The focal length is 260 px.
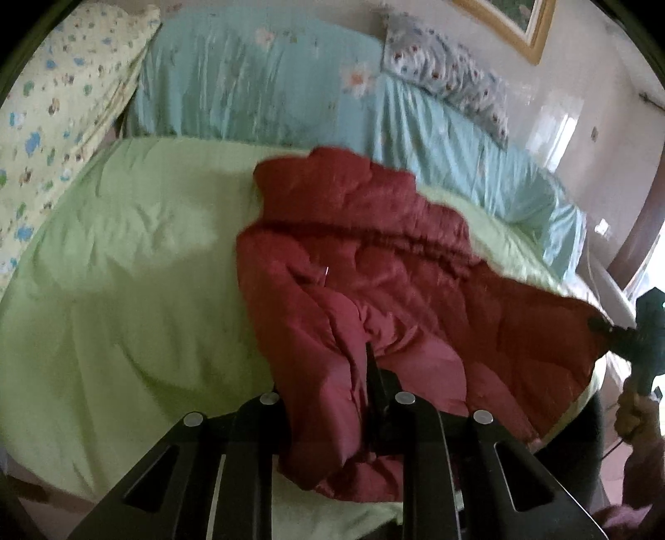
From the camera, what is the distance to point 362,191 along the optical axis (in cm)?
41.2

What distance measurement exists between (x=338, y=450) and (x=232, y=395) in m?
0.173

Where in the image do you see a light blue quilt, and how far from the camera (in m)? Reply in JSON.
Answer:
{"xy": [258, 78], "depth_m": 0.458}

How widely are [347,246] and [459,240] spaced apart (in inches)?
9.73

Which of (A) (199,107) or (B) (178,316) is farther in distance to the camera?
(A) (199,107)

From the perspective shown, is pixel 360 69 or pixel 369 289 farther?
pixel 360 69

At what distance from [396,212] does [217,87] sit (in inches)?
20.20

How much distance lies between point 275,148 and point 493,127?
2.411 ft

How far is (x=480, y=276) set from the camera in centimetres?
41.6

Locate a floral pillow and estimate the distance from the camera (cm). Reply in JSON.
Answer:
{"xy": [449, 71], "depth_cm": 51.8}

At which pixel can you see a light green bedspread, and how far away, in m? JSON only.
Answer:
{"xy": [137, 270], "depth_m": 0.258}

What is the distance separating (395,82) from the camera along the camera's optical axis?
523 millimetres

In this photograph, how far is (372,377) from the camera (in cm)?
10.1

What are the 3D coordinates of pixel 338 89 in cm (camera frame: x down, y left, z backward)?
(-45.7, -1.1, -51.1)

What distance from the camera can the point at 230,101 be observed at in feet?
1.581

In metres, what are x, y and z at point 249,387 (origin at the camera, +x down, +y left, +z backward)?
(0.102, 0.078, -0.220)

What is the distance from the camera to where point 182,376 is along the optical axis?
19.9cm

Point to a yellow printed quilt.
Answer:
(54,120)

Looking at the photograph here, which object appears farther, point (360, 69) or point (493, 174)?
point (493, 174)

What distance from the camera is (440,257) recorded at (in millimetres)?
427

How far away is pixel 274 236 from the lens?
347 mm

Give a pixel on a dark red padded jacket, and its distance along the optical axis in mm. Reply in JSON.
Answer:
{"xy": [374, 283], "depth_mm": 336}
